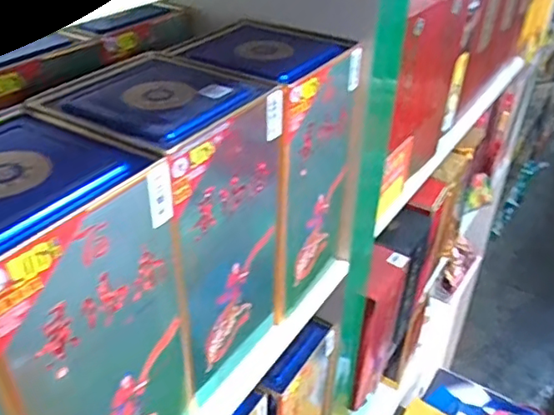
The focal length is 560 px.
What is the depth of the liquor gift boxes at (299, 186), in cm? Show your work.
Edge pixels: (178, 46), (284, 317)
Actual size ≈ 31.2 cm
Size in pixels = sqrt((284 - 178)^2 + (317 - 46)^2) = 291 px
Depth = focal length * actual size / size in pixels = 560 * 31.2 / 291 = 60.0 cm
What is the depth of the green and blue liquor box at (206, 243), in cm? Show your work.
Edge pixels: (112, 66), (265, 333)
Actual size ≈ 27.6 cm
Size in pixels = sqrt((265 - 112)^2 + (333 - 66)^2) = 308 px
Depth = focal length * actual size / size in pixels = 560 * 27.6 / 308 = 50.2 cm
